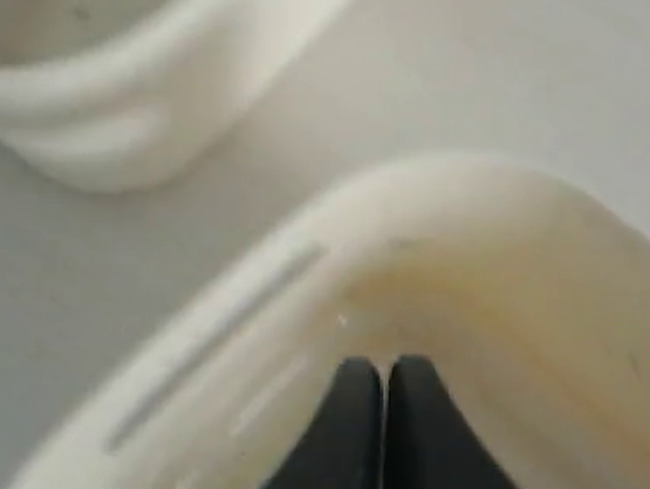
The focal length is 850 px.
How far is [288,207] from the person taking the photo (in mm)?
355

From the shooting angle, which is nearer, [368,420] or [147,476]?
[368,420]

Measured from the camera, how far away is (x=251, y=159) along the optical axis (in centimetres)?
36.1

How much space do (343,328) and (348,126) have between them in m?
0.088

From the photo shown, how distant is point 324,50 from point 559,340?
0.528 feet

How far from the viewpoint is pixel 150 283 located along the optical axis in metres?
0.347

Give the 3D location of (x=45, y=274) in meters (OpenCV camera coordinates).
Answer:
(-0.110, 0.011, 0.348)

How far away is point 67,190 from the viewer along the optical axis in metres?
0.357

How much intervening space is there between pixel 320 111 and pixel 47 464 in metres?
0.202

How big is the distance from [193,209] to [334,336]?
7.9 cm

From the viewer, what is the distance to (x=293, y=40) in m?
0.330

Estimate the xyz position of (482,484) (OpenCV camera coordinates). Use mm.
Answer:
(16, 23, 84)

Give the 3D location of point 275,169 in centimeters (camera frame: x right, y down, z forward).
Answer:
(-2.1, -3.2, 35.9)

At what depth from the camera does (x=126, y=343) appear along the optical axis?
0.340 metres

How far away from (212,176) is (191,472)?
117mm

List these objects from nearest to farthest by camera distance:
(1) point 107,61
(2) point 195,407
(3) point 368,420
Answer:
(3) point 368,420 < (1) point 107,61 < (2) point 195,407

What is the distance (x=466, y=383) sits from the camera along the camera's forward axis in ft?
1.090

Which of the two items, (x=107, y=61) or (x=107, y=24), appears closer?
(x=107, y=61)

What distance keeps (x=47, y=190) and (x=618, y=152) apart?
0.241 meters

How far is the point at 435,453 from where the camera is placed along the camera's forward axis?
90 mm

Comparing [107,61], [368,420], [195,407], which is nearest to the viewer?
[368,420]

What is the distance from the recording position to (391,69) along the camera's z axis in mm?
371

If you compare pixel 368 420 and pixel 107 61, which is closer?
pixel 368 420
